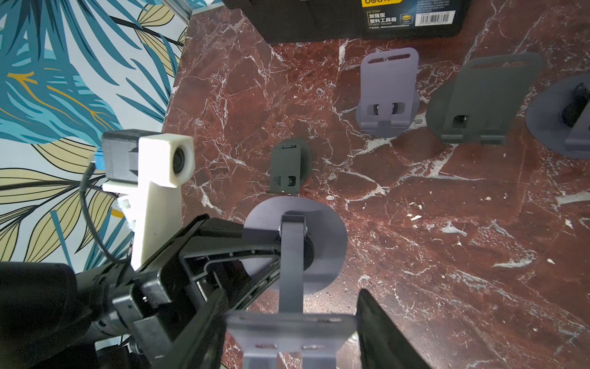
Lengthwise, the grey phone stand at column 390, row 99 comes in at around 115 millimetres.
